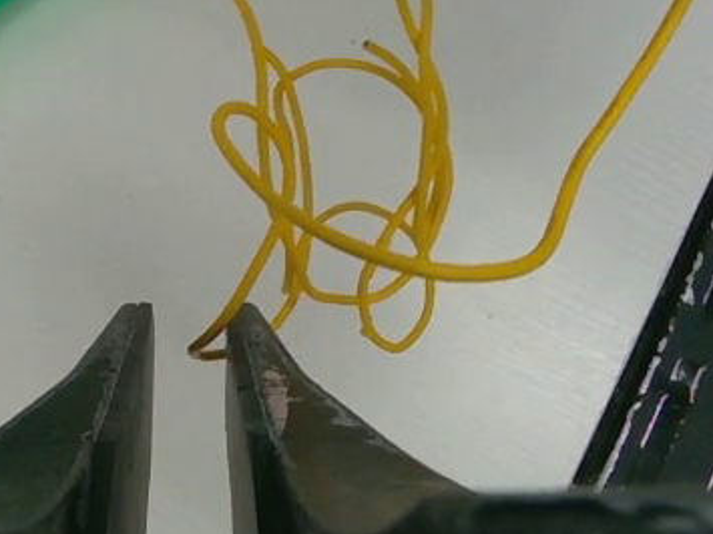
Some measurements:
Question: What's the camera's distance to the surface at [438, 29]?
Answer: 42.7 centimeters

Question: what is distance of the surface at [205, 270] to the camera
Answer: 39.0 centimeters

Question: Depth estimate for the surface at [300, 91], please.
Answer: 41.3 centimeters

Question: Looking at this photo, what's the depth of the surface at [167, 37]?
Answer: 41.3 centimeters

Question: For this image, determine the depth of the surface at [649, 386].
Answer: 39.8 centimeters

